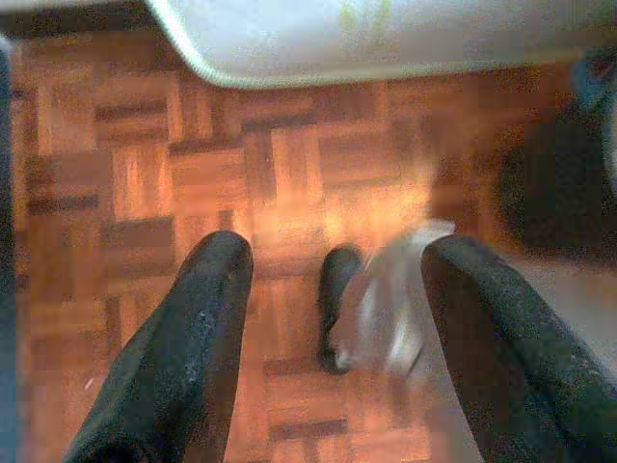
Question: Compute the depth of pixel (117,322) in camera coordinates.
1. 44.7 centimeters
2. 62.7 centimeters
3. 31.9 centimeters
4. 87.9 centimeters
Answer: 2

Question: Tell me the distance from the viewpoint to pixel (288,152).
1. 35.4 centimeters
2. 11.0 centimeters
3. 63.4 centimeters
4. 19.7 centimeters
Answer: 3

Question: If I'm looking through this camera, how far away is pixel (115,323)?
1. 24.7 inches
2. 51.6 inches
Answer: 1

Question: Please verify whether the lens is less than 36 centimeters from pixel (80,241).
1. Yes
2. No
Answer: 2

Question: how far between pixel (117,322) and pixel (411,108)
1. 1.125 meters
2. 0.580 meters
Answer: 2

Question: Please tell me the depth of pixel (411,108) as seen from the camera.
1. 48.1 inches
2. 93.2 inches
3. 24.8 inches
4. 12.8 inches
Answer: 3

